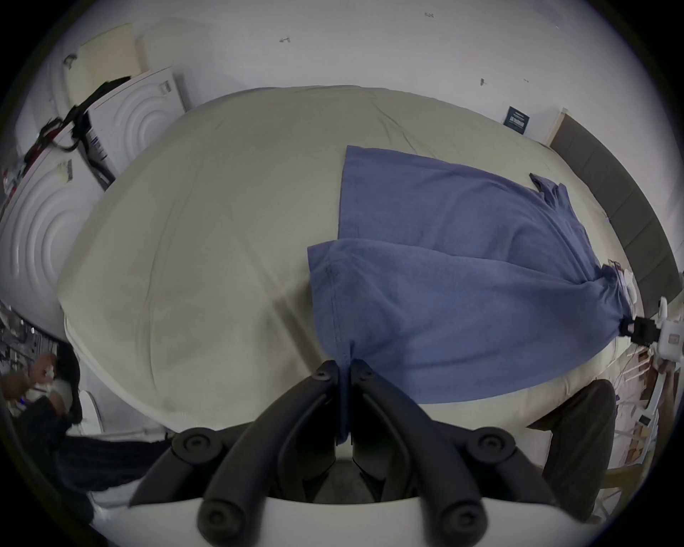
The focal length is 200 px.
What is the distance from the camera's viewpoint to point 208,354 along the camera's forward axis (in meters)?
0.151

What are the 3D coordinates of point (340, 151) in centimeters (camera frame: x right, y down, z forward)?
(-0.3, -20.3, 29.4)

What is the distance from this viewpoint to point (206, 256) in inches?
7.80

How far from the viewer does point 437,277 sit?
0.591 ft

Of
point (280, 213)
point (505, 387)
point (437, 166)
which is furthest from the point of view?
point (437, 166)

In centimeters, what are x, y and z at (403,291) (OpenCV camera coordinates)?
(5.5, 1.5, 17.6)

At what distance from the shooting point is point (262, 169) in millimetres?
271

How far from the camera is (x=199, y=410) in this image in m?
0.126

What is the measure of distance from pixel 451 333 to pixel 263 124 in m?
0.530

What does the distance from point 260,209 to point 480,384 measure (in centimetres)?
30.5

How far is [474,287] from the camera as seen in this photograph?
0.575 ft

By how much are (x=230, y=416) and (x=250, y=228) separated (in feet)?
0.640

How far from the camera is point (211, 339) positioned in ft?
0.516

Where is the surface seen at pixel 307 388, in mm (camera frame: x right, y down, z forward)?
(-15, 48, 76)

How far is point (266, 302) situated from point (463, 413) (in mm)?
211

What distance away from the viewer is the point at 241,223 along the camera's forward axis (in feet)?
0.720

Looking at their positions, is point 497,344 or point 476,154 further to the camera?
point 476,154

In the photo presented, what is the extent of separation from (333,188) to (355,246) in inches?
4.03

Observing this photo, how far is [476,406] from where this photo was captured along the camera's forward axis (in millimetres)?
135

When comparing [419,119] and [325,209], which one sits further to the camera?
[419,119]

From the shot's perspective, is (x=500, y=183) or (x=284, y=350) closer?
(x=284, y=350)

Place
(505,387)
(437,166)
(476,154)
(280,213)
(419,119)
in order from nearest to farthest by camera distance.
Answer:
(505,387), (280,213), (437,166), (476,154), (419,119)

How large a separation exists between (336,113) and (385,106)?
0.611ft
